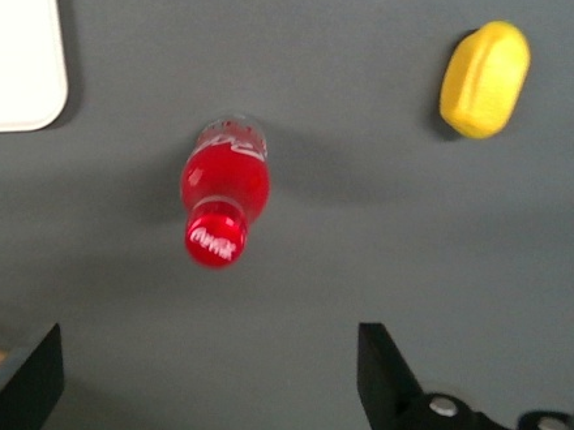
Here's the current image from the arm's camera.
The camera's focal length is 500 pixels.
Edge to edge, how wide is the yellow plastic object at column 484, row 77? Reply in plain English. Probably around 2.0 inches.
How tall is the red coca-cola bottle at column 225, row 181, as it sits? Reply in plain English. It's 7.2 inches tall.
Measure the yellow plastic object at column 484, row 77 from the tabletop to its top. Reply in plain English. It stands 1.8 inches high.
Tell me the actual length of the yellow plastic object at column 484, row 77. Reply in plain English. Roughly 3.2 inches at its longest.
